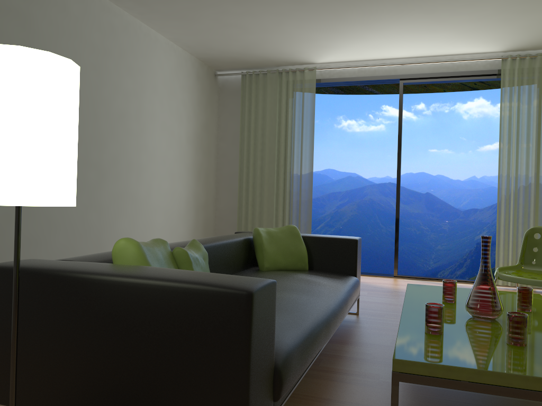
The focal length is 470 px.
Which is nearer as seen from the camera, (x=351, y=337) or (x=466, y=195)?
(x=351, y=337)

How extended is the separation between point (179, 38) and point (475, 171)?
27.7 feet

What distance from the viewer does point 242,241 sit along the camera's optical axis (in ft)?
11.0

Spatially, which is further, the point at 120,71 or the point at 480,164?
the point at 480,164

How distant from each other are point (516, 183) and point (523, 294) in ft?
10.4

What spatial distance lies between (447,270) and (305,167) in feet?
22.7

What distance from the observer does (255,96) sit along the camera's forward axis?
20.2 ft

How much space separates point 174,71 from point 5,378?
4.26 m

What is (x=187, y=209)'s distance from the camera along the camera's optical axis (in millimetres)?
5699

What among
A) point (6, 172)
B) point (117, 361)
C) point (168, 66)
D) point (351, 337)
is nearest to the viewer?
point (6, 172)

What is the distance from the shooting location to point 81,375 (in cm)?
151

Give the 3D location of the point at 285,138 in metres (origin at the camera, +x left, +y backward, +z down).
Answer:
(-0.18, -6.05, -0.83)

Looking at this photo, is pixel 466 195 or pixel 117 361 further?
pixel 466 195

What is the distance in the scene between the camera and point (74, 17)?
379 cm

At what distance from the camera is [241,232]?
384cm

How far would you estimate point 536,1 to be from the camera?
3945 mm

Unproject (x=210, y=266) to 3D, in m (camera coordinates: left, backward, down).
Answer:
(0.37, -2.85, 0.38)

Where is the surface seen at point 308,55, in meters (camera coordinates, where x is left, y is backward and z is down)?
(-0.45, -5.58, -1.75)

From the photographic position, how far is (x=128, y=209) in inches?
180

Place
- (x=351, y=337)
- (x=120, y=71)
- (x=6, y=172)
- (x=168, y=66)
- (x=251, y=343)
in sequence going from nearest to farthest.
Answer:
(x=6, y=172) → (x=251, y=343) → (x=351, y=337) → (x=120, y=71) → (x=168, y=66)

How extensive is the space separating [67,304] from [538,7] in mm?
4406

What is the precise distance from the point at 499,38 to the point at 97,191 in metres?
4.25

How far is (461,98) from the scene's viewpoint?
11.2 metres
